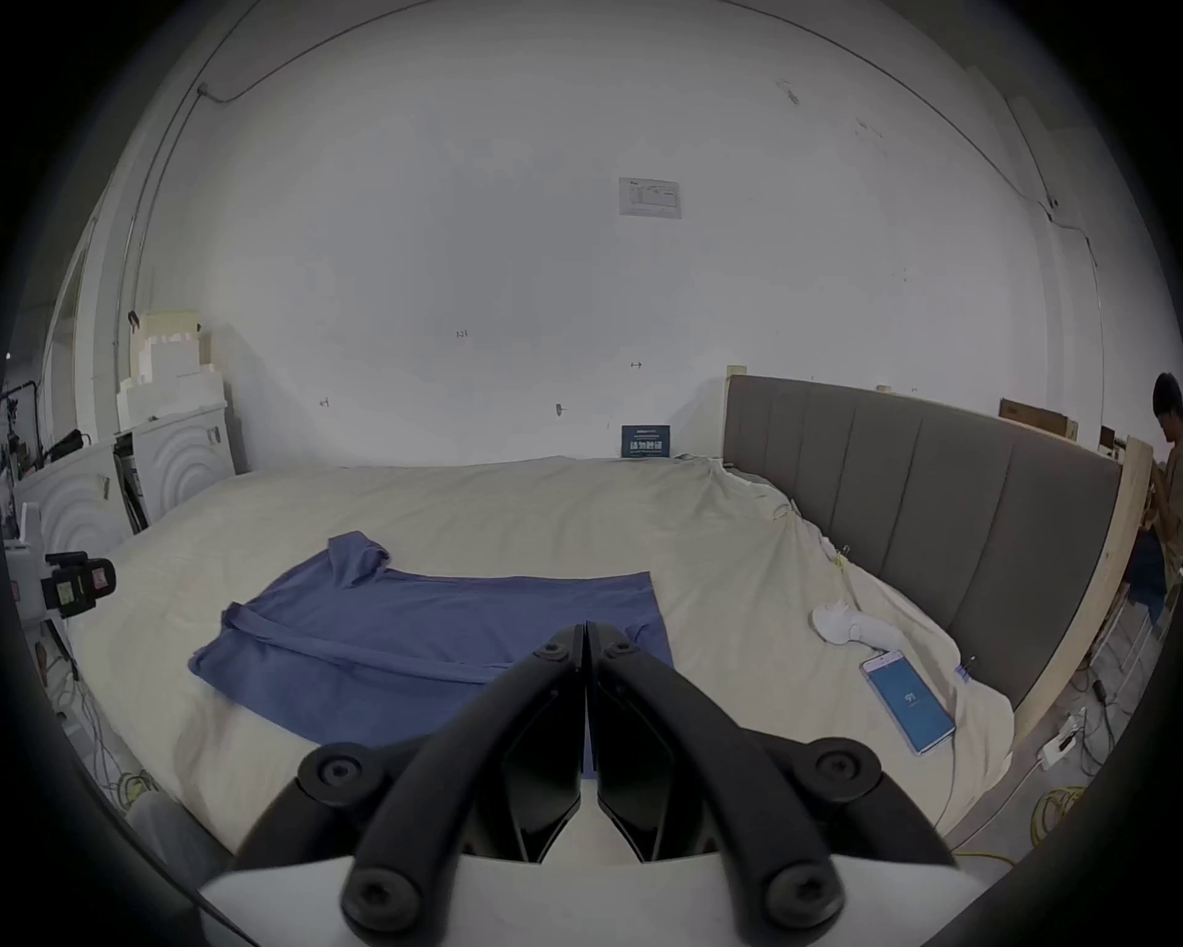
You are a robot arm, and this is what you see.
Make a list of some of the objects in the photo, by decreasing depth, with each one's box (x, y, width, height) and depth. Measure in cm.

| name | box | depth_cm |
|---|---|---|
| dark blue box | [620, 425, 50, 33] | 125.9 |
| blue shirt | [189, 532, 484, 214] | 34.8 |

